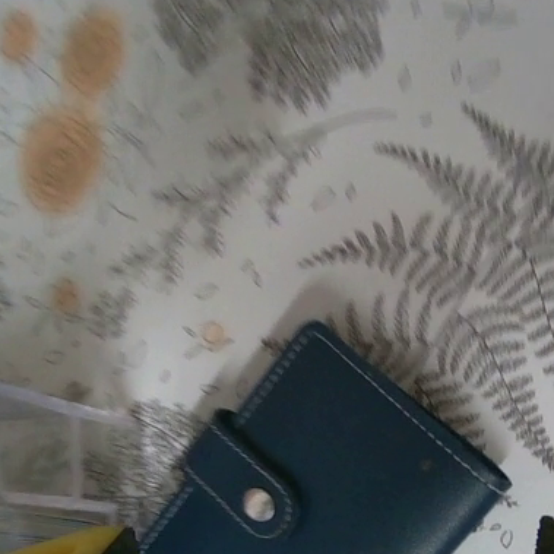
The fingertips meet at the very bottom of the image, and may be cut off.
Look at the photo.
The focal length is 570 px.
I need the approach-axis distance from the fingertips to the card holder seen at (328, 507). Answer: Estimated 59 mm.
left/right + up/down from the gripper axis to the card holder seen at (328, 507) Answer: Move the gripper 2 mm left and 45 mm down.
